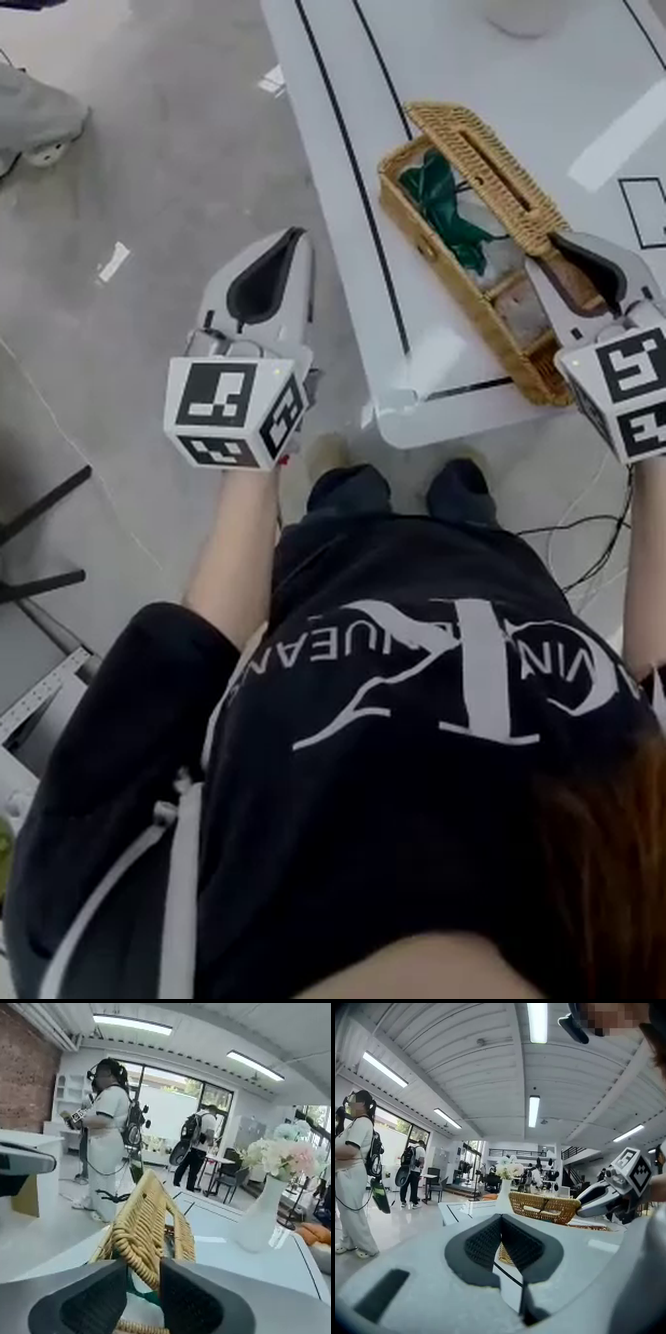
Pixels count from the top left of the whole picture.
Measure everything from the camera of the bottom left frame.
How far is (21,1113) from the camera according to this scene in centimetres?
221.1

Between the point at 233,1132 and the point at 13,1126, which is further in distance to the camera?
the point at 233,1132

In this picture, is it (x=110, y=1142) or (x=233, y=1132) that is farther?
(x=233, y=1132)

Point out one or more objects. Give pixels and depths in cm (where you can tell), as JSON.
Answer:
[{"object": "lid", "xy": [142, 1220]}, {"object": "white vase", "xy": [264, 1216], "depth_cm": 37.9}]

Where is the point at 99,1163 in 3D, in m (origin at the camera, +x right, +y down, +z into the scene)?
(-0.553, -0.050, 1.301)

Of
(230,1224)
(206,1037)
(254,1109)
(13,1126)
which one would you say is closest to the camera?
(230,1224)

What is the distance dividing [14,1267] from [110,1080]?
169.4cm

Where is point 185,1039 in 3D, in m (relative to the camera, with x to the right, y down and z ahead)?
(0.472, -2.581, 2.859)

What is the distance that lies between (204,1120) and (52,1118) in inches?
136.57

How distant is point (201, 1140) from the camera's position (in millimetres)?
2450

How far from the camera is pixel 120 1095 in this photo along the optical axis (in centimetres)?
120.4

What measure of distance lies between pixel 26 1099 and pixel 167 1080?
331.8 cm

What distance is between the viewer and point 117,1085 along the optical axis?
1.25 meters

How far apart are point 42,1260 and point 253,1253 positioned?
1.42m

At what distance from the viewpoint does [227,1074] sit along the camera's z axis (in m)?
3.94

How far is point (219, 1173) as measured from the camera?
10.561ft

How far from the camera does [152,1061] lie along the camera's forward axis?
3.68 m

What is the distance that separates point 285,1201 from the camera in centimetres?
335.4
